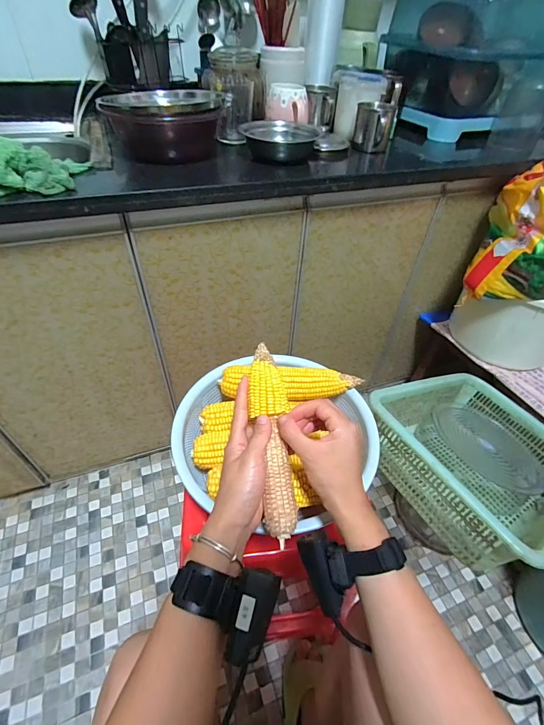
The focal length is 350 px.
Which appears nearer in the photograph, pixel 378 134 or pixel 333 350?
pixel 378 134

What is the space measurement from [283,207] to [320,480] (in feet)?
1.739

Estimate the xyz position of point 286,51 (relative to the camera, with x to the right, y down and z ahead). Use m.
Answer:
(0.033, -0.720, 0.800)

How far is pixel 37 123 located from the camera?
32.27 inches

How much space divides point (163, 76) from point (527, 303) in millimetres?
1006

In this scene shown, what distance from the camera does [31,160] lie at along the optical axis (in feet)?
1.664

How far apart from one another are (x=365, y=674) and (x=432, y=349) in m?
0.966

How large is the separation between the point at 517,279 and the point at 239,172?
647 millimetres

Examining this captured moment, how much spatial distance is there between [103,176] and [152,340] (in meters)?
0.329

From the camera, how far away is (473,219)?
2.875 ft

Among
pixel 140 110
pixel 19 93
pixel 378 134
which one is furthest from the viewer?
pixel 19 93

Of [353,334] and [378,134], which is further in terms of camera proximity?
[353,334]

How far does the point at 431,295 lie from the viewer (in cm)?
101.8

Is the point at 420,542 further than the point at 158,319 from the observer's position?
Yes

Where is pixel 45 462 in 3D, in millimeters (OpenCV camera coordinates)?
(-601, 267, 918)

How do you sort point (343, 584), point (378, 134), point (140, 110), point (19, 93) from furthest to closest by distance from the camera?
point (19, 93) → point (378, 134) → point (140, 110) → point (343, 584)

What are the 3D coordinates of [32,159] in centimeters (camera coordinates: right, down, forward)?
(-35.2, -29.8, 50.8)

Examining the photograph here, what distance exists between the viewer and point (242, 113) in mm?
729

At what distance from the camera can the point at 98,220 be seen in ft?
1.865

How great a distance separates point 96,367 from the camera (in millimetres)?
769

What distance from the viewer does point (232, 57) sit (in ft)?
2.437

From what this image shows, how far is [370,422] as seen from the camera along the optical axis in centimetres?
51.8

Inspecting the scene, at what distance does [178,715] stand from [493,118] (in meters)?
1.206
